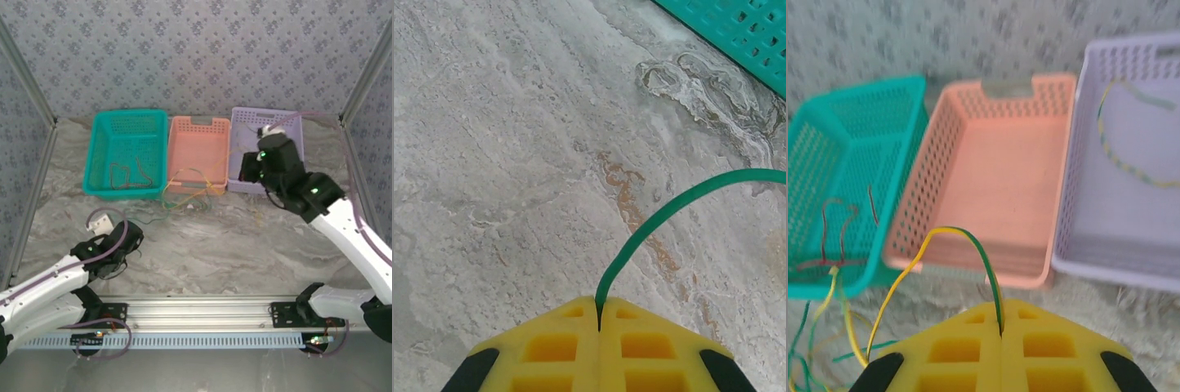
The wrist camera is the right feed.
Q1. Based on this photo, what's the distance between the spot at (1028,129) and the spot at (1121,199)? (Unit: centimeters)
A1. 19 cm.

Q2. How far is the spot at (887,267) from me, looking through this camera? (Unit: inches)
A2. 16 in.

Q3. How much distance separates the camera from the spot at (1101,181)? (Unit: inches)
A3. 17 in.

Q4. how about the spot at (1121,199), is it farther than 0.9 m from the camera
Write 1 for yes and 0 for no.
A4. 0

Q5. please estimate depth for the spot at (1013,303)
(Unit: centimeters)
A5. 9 cm.

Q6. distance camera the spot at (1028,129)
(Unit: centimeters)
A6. 52 cm.

